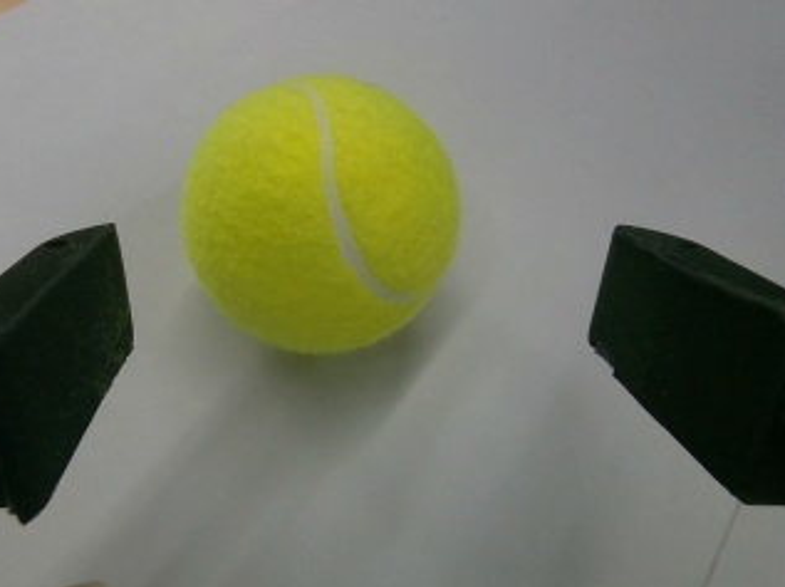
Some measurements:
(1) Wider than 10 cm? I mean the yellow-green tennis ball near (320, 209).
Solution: No
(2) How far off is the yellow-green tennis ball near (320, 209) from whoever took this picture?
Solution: 10.1 cm or so.
